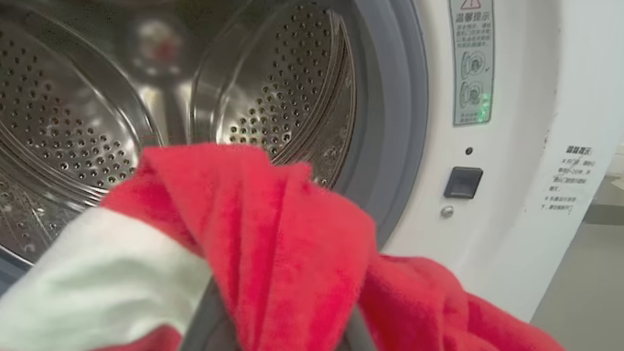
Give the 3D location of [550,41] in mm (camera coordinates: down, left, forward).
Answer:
(-73, -130, 250)

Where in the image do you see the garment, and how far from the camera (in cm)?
(285,233), 7.8 cm

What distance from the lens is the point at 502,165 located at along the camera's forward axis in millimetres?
298

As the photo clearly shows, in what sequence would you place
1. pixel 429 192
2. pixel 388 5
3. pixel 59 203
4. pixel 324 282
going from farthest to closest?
pixel 59 203 > pixel 429 192 > pixel 388 5 > pixel 324 282

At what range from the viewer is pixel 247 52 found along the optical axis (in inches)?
21.27

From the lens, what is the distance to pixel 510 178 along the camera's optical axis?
0.984ft

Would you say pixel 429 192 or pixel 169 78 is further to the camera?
pixel 169 78

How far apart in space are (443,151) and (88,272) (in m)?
0.237

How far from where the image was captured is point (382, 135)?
26.8 cm

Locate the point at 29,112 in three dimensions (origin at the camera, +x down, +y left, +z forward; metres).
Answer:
(-0.072, 0.326, 0.491)

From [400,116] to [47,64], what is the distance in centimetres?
42.2

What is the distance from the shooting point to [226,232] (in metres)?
0.078

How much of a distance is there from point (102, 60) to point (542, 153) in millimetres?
464

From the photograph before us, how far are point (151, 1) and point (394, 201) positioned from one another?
36.9 cm

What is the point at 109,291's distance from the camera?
0.277ft

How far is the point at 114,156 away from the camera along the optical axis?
56.8 centimetres

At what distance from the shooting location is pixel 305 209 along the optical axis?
8.3cm

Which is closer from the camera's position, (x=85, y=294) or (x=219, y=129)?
(x=85, y=294)
